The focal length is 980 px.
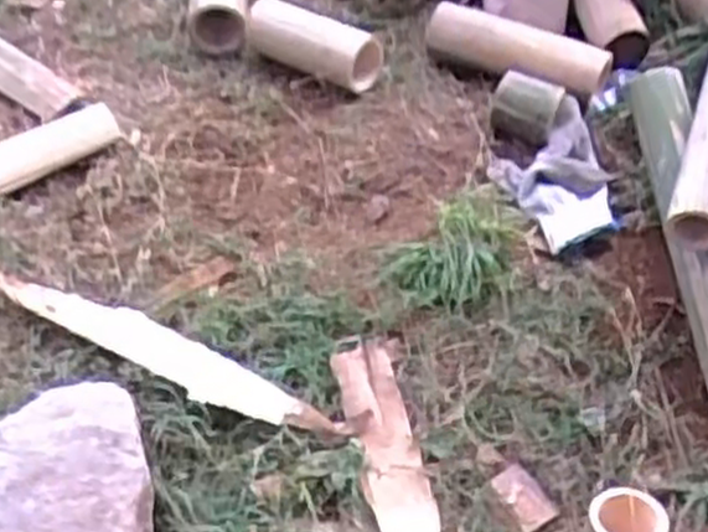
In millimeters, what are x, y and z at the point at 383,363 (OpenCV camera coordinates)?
(27, 87, 873)

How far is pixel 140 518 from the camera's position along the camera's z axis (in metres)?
0.74

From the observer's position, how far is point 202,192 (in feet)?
3.21

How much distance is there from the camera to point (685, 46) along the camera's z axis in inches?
43.33

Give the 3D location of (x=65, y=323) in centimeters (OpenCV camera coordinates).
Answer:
(-25.4, 5.0, 86.8)

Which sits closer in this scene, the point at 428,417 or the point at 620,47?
the point at 428,417

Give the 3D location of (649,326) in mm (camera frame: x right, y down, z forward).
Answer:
(273, 56, 902)

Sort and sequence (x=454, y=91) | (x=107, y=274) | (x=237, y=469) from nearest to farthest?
1. (x=237, y=469)
2. (x=107, y=274)
3. (x=454, y=91)

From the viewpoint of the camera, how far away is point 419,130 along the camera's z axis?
102.2cm

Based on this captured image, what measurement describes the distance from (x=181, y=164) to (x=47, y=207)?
13.8 centimetres

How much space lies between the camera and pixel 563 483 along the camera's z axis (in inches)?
32.56

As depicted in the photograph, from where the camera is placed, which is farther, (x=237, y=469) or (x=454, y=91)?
(x=454, y=91)

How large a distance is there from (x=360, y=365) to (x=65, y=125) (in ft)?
1.32

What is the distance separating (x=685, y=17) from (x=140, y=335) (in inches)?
27.65

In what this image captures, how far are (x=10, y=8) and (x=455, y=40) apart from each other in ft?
1.85

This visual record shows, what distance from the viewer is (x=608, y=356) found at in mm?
883

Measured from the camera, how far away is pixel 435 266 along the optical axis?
2.999 feet

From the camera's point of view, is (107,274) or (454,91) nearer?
(107,274)

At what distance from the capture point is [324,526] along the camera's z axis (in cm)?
79.8

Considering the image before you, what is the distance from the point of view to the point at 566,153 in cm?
98.7

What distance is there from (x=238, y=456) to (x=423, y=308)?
0.22 meters

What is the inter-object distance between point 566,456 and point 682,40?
1.735 feet

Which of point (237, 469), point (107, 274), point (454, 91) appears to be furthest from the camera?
point (454, 91)
